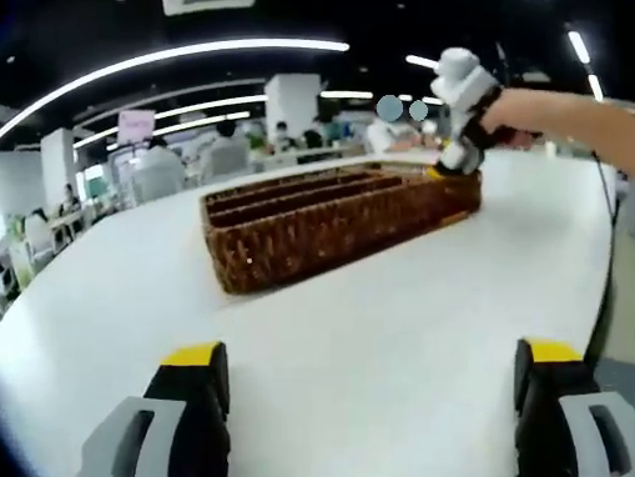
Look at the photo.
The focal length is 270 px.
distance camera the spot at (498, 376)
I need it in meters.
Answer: 0.087m.
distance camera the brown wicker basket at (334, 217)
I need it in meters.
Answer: 0.220m.
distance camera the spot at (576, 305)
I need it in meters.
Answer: 0.104m.
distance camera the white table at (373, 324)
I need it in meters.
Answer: 0.146m.
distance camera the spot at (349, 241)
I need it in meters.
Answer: 0.231m.
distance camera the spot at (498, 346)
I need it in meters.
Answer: 0.103m.
